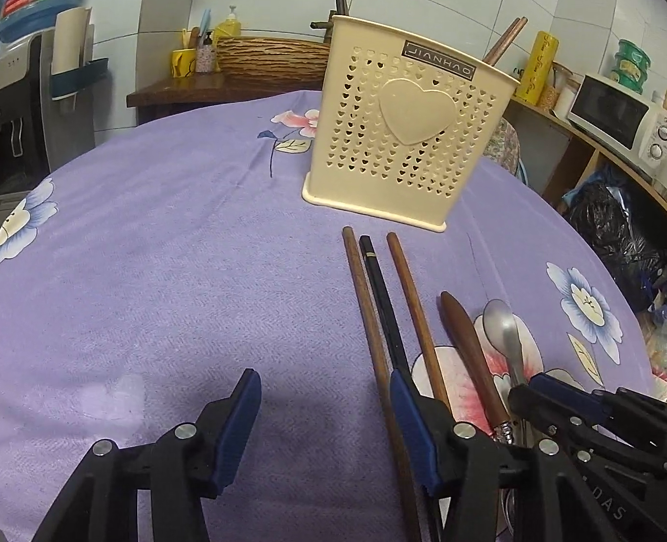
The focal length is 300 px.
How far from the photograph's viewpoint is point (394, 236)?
0.22 m

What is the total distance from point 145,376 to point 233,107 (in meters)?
0.46

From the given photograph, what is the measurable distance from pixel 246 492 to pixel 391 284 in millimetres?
147

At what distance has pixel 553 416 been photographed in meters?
0.11

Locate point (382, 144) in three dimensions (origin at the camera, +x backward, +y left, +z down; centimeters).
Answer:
(-20.8, -3.6, -9.4)

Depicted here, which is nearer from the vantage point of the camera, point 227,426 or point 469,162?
point 227,426

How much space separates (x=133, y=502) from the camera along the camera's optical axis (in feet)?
0.15

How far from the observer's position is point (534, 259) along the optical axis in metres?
0.28

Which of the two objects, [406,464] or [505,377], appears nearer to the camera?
[406,464]

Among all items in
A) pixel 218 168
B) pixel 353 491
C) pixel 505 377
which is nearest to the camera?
pixel 353 491

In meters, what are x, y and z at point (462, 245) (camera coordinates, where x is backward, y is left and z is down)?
(-0.252, -0.116, -0.025)

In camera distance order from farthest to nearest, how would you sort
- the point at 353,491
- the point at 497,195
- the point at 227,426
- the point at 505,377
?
the point at 497,195 → the point at 505,377 → the point at 353,491 → the point at 227,426

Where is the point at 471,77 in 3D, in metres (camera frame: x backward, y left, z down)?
(-0.161, -0.096, -0.137)

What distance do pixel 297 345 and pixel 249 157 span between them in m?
0.22

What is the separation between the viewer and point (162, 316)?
0.451 ft

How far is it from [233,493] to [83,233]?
203 mm

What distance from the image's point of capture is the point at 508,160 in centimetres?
79.0

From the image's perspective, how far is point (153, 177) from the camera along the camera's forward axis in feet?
0.76

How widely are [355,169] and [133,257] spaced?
172 mm

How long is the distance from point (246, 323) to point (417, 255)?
138mm

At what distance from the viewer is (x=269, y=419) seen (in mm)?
115

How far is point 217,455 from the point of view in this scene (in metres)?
0.06
